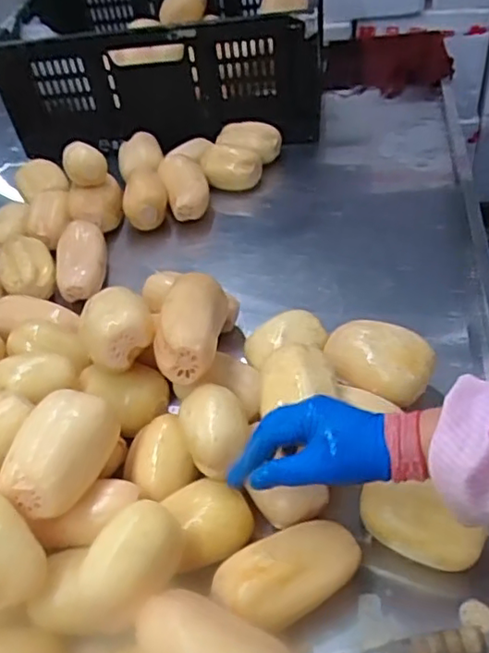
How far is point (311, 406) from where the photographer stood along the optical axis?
1.621 ft

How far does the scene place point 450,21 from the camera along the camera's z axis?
1488 mm

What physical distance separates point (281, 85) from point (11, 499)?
853 mm

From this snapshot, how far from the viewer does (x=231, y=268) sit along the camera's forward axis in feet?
2.986

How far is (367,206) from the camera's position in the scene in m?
0.993

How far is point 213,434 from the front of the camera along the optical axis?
1.861ft

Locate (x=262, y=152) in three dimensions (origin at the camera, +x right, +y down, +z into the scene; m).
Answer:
(0.029, -0.295, 1.056)

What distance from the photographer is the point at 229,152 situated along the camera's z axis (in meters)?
1.019

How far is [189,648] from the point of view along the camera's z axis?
430mm

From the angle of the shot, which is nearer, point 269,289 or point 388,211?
point 269,289

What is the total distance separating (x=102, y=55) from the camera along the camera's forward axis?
1057mm

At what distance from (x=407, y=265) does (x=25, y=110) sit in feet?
2.453

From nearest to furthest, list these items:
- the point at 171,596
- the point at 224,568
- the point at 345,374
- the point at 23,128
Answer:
the point at 171,596
the point at 224,568
the point at 345,374
the point at 23,128

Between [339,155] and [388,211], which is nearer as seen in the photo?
[388,211]

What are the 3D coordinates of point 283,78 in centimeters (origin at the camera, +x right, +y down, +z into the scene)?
(6.6, -42.5, 107.7)

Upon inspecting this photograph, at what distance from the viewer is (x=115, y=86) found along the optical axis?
3.570ft

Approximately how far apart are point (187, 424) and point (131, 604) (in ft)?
0.581

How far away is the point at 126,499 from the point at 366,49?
1.122 metres

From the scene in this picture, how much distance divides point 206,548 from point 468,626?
23.6 centimetres

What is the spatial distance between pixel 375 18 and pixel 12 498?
4.591ft

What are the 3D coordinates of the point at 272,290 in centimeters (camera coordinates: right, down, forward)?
(3.9, -5.0, 87.2)

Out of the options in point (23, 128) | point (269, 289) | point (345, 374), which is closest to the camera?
point (345, 374)

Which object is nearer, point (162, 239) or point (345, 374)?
point (345, 374)
